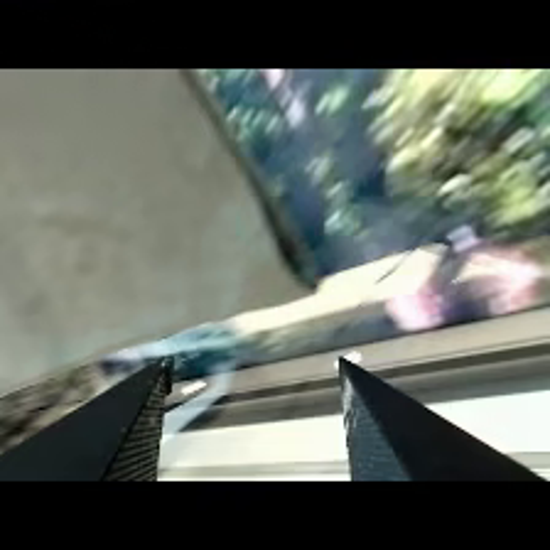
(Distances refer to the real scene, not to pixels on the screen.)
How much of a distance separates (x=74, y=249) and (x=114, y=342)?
5.1 cm

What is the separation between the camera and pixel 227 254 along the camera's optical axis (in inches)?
8.69

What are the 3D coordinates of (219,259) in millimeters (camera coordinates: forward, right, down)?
(224, -8, -18)

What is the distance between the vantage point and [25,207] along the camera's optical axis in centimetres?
26.7

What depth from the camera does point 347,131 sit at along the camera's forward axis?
0.17 metres

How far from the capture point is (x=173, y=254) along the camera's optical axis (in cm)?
23.5

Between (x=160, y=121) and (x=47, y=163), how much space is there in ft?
0.22

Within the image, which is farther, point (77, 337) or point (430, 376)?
point (77, 337)

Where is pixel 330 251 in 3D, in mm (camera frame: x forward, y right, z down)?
(198, 32, -19)

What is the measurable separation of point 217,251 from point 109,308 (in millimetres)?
77

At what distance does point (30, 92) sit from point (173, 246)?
3.37 inches

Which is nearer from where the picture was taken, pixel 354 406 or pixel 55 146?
pixel 354 406

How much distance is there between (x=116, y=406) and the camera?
0.13 metres

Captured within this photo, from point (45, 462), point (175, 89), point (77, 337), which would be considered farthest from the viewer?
point (77, 337)

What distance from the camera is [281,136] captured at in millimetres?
186

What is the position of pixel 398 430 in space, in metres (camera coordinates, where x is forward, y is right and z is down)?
(0.117, 0.033, 0.026)

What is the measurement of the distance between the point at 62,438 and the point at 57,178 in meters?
0.17

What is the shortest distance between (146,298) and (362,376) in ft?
0.44

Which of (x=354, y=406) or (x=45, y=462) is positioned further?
(x=354, y=406)

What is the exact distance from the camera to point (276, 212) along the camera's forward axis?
0.20 meters

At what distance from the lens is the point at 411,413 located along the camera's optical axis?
12.4 centimetres

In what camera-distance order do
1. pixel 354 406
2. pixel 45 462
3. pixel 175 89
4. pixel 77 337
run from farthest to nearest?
pixel 77 337, pixel 175 89, pixel 354 406, pixel 45 462

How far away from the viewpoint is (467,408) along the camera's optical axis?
0.644ft
